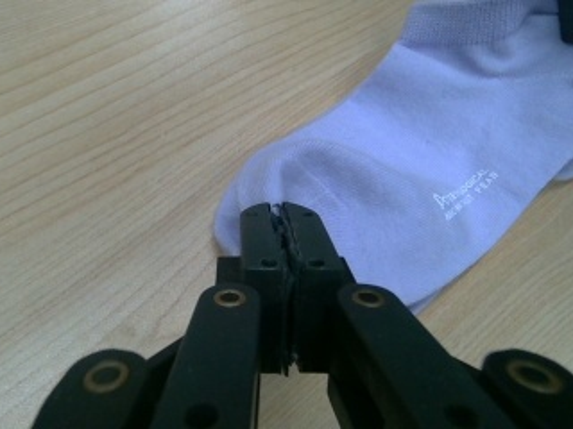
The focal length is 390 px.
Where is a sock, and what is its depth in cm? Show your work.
Position in the image: (475, 118)
Endpoints: (362, 84), (501, 233)
Size in pixels = √((501 - 362)² + (233 - 84)²) = 204 px
Actual size ≈ 8.5 cm
Depth = focal length · actual size / size in pixels = 390 · 8.5 / 204 = 16.2 cm
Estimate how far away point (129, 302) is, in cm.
13.3
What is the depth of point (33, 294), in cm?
13.2
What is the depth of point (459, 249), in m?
0.139
